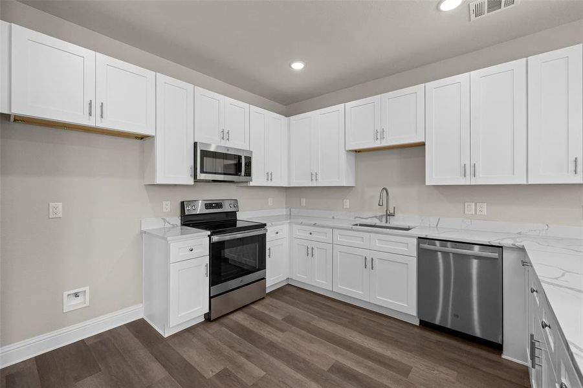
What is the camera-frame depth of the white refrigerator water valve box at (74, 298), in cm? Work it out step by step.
Edges: (62, 299), (89, 299)
True span across the view ≈ 23.0 cm
Span in pixels = 89 - 62 = 27 px
Focal length ≈ 260 px
Depth = focal length × true span / span in pixels = 260 × 23.0 / 27 = 221.5 cm
